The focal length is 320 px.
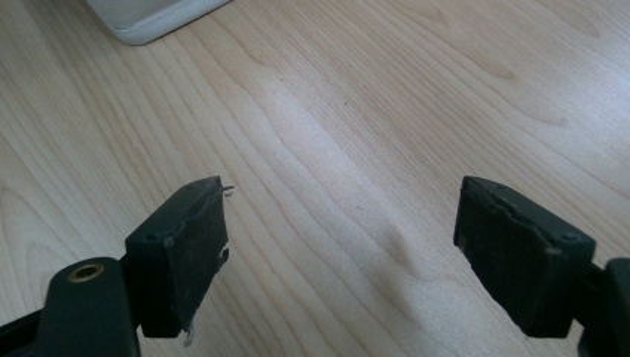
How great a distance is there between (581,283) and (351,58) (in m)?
0.14

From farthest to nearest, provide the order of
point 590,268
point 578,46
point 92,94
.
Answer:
point 578,46
point 92,94
point 590,268

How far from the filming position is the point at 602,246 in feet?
0.46

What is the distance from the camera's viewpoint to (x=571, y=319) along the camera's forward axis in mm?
65

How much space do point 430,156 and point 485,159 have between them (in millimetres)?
26

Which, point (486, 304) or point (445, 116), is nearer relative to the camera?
point (486, 304)

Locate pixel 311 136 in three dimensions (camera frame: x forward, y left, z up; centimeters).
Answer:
(15.2, 0.1, 2.0)

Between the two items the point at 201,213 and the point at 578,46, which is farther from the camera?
the point at 578,46

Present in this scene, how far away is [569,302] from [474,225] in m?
0.03

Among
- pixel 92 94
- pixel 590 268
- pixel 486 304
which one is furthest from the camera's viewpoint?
pixel 92 94

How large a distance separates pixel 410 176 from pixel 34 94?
0.18 m

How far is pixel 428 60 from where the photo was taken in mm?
168

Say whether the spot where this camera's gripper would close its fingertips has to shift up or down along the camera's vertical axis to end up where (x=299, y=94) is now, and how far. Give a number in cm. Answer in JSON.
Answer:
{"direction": "up", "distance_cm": 4.8}

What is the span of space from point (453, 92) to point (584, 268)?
0.388ft

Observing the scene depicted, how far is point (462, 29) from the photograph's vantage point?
0.18 metres

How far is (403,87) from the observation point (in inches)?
6.39

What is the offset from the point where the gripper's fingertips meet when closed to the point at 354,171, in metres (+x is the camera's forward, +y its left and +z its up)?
(0.034, -0.009, 0.009)

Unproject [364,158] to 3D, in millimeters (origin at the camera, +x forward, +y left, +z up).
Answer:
(149, -23, 9)

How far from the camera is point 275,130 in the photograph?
152 millimetres

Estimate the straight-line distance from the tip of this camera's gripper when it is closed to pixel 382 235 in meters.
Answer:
0.04

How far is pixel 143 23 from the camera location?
16.0 cm

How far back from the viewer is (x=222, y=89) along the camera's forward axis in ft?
0.52

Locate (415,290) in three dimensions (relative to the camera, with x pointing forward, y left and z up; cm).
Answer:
(13.1, -4.1, -4.6)

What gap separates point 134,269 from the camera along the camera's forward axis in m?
0.06

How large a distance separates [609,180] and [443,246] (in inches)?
3.48

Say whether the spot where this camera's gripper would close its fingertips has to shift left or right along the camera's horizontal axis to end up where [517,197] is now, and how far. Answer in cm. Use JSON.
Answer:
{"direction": "right", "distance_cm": 4.1}

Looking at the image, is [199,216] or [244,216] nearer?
[199,216]
